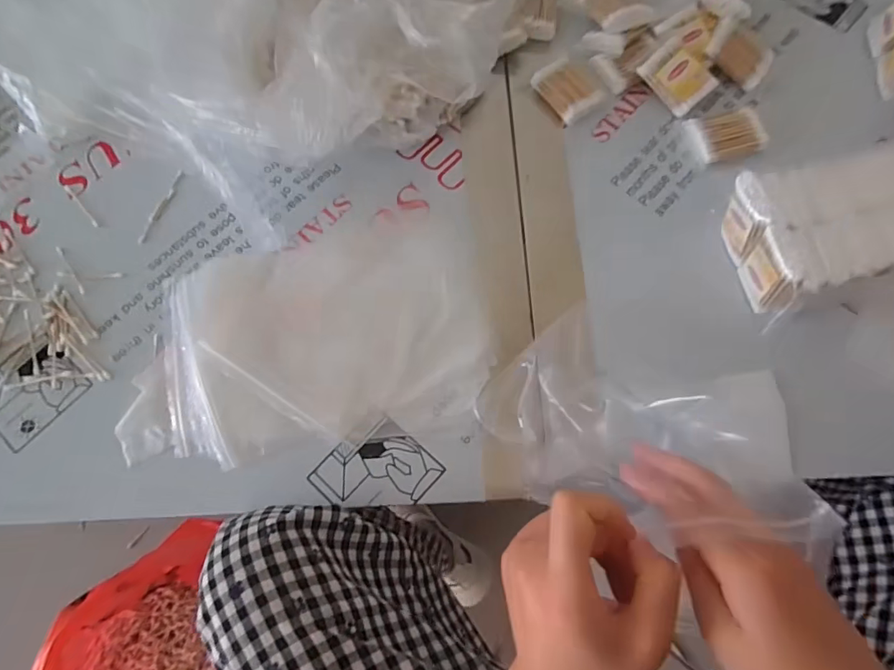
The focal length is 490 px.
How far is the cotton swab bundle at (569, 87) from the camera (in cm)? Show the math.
Endpoints: (552, 63), (587, 114)
Real span ≈ 7.1 cm
Apparent span = √((587 − 552)² + (114 − 63)²) = 62 px
Distance = focal length × real span / apparent span = 490 × 7.1 / 62 = 56.1 cm
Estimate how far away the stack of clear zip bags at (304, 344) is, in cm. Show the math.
Endpoints: (116, 427), (492, 351)
Real span ≈ 38.1 cm
Apparent span = √((492 − 116)² + (427 − 351)²) = 384 px
Distance = focal length × real span / apparent span = 490 × 38.1 / 384 = 48.6 cm
